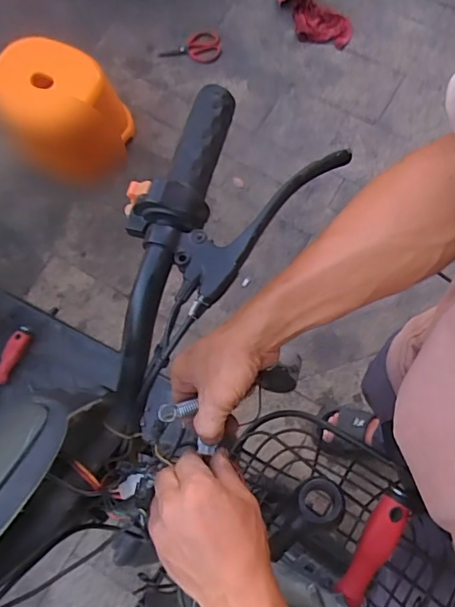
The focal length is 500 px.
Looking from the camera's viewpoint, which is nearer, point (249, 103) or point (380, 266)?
point (380, 266)

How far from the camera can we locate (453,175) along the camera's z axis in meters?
0.34

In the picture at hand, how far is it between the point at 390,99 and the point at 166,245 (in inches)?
50.00

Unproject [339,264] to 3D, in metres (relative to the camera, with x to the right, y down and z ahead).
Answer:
(0.087, -0.029, 0.379)

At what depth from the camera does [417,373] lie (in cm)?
40.5

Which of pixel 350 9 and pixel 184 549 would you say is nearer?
pixel 184 549

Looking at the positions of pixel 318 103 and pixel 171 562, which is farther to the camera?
pixel 318 103

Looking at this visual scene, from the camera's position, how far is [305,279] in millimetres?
388

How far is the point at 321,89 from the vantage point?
142.9 cm

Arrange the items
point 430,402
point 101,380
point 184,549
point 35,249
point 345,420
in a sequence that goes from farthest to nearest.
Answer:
point 35,249 > point 345,420 > point 101,380 > point 430,402 > point 184,549

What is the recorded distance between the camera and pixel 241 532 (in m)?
0.34

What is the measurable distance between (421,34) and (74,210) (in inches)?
44.09

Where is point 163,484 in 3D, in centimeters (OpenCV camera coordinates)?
(-4.8, 14.0, 38.8)

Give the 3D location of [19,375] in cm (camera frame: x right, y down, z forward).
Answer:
(-38.1, 13.6, 97.3)

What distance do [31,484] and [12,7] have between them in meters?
1.58

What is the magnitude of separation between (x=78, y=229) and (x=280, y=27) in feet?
2.62

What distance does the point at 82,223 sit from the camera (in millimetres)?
1373

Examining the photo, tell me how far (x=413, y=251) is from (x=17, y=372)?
82.5cm

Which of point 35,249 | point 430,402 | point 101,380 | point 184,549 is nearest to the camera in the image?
point 184,549

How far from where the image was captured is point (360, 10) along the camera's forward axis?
142.8cm

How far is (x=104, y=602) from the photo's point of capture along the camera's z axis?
45.17 inches

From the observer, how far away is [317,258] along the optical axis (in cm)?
38.7

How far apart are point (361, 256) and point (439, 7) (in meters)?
1.51
